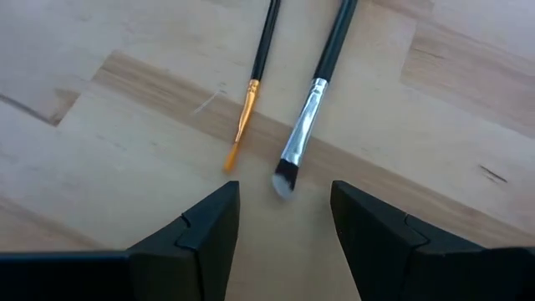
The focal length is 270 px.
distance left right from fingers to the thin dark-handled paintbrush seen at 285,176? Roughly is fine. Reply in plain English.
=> Compared with the fingertips, the thin dark-handled paintbrush seen at 285,176 sits off to the side by 3mm to the left.
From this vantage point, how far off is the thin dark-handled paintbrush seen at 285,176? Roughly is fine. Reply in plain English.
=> The camera sees the thin dark-handled paintbrush seen at 285,176 at a depth of 111mm.
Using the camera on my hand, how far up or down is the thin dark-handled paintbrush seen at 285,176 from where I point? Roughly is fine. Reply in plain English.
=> For the arm to point straight at the thin dark-handled paintbrush seen at 285,176, its up/down shift in the gripper's own frame is 6mm up.
